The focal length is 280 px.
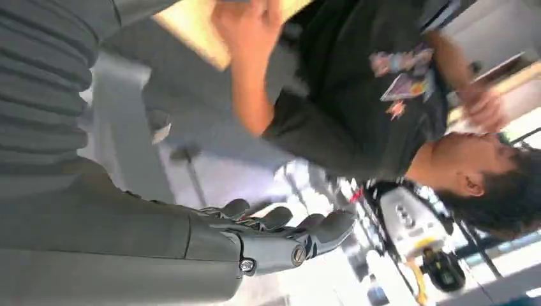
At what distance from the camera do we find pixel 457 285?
1506mm

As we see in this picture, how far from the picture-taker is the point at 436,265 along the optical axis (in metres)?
1.55

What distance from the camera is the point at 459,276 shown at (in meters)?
1.52

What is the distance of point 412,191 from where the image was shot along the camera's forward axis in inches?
62.78
